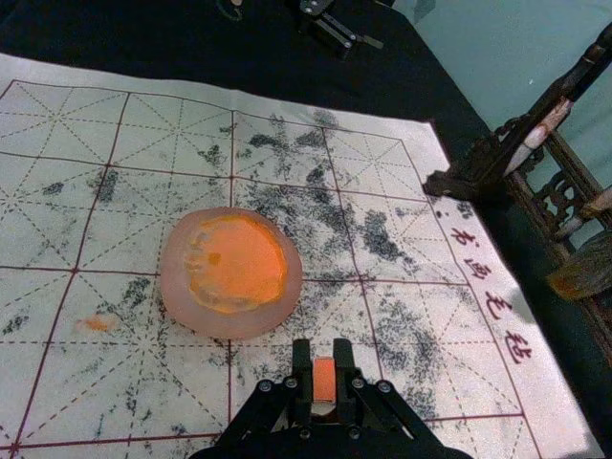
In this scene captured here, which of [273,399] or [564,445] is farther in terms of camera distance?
[564,445]

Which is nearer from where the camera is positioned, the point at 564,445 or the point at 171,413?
the point at 171,413

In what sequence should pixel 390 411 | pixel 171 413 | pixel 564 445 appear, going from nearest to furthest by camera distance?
pixel 390 411, pixel 171 413, pixel 564 445

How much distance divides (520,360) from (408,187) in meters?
0.18

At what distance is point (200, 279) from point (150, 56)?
299 millimetres

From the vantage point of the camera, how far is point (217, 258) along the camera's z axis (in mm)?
258

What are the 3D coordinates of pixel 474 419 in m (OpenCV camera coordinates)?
(0.111, 0.123, 0.241)

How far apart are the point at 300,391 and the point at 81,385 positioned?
0.430ft

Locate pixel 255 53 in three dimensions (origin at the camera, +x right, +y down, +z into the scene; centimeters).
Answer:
(-6.1, -22.7, 48.2)

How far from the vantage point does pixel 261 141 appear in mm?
371

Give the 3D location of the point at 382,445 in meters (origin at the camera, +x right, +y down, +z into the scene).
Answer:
(0.022, 0.060, 0.104)

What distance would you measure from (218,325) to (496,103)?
1.586 ft

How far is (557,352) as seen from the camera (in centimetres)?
29.3

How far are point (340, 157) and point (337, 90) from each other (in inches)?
5.33

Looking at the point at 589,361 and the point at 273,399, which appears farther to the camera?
the point at 589,361

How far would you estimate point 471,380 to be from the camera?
259mm

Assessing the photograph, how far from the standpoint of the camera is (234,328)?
0.768ft

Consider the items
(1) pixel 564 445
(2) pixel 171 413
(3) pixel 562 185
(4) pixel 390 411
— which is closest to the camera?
(4) pixel 390 411

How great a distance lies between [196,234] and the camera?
264mm

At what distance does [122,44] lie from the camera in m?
0.41

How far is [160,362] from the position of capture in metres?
0.22

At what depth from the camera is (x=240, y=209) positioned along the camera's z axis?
11.36 inches

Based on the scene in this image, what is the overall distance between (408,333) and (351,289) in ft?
0.17
